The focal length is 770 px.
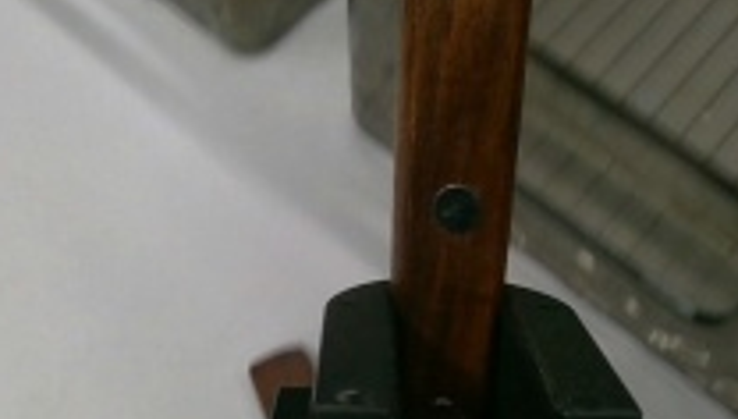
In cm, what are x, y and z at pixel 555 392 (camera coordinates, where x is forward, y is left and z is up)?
(7.2, -1.8, -1.7)

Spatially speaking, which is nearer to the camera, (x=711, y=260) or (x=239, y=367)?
(x=711, y=260)

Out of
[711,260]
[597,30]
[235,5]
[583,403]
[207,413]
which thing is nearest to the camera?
[583,403]

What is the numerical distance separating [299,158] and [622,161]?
0.346ft

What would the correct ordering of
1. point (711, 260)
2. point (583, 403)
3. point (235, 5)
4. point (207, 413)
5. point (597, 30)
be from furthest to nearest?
point (597, 30), point (235, 5), point (207, 413), point (711, 260), point (583, 403)

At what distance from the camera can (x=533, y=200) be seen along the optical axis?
192 millimetres

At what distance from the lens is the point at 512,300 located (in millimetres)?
90

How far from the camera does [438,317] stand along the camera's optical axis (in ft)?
0.282

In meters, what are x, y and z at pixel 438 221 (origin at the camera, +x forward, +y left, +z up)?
(0.084, -0.007, -0.002)

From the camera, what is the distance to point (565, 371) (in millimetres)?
76

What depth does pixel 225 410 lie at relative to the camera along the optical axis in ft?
0.655

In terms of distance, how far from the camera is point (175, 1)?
0.257 metres

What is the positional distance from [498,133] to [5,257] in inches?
7.31

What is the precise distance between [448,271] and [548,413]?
2.0cm

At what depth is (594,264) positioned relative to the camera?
0.636ft

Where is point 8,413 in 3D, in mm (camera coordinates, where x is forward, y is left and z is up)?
(201, 96, -55)

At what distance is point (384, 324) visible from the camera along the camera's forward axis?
0.279 ft

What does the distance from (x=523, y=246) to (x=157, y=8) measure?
14.5cm

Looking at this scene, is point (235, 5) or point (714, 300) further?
point (235, 5)

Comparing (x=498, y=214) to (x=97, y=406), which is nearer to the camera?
(x=498, y=214)

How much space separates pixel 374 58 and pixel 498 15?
12.4 centimetres

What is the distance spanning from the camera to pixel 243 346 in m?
0.208

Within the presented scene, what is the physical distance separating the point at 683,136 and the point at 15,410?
20.6cm
